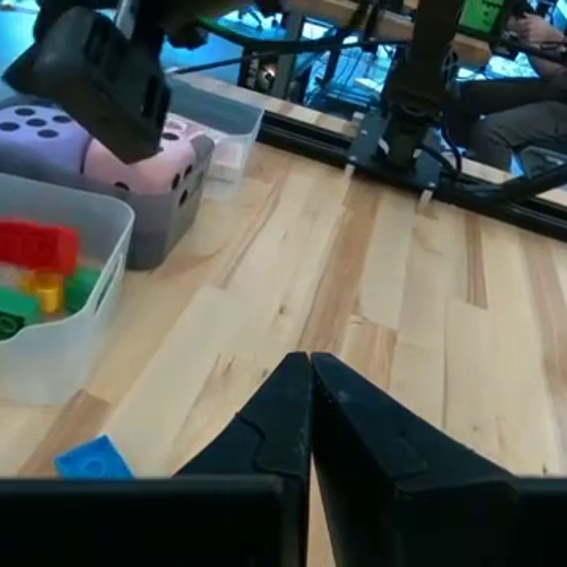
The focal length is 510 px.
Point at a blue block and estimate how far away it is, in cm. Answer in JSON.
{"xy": [95, 462], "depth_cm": 29.5}
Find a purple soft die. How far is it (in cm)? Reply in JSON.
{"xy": [35, 128], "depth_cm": 43.6}
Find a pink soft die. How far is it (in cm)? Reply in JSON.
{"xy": [155, 175], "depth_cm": 44.6}
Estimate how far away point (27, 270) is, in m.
0.37
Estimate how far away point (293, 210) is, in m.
0.59
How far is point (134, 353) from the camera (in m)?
0.38
